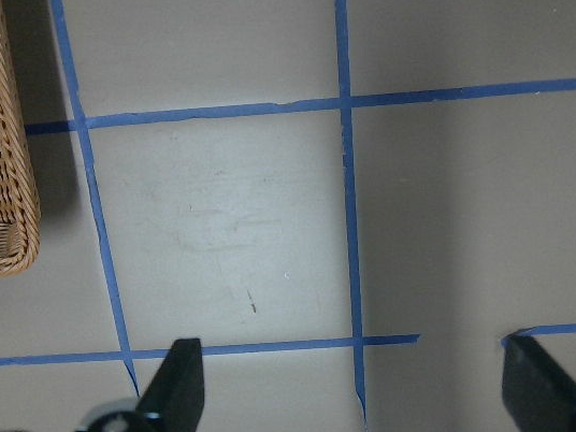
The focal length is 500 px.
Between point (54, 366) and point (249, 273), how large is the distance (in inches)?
9.10

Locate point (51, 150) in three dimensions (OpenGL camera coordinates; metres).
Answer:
(-0.213, 0.058, -0.466)

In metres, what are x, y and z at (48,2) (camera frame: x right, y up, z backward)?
(-0.199, 0.178, -0.432)

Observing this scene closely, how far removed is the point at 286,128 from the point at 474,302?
0.245 meters

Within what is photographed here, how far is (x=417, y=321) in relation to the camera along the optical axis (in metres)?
0.487

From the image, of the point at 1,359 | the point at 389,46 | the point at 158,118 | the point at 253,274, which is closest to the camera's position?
the point at 389,46

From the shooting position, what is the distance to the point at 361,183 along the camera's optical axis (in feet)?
1.492

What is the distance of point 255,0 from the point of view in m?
0.420

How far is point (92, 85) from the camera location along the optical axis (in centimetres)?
44.8

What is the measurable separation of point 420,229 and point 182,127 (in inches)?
9.26

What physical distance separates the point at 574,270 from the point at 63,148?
486 mm

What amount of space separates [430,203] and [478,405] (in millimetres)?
226

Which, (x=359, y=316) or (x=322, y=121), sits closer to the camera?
(x=322, y=121)

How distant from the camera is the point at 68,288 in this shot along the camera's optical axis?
50.3 cm

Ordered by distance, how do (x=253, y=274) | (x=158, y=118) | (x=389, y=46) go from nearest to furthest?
(x=389, y=46) < (x=158, y=118) < (x=253, y=274)

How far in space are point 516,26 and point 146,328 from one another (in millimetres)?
438

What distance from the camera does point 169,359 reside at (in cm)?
13.0

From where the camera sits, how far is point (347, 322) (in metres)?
0.493

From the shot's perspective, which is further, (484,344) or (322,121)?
(484,344)

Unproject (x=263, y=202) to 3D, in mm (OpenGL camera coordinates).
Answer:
(-22, 12, -466)

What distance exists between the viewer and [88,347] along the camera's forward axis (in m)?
0.519

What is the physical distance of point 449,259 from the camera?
1.536 ft
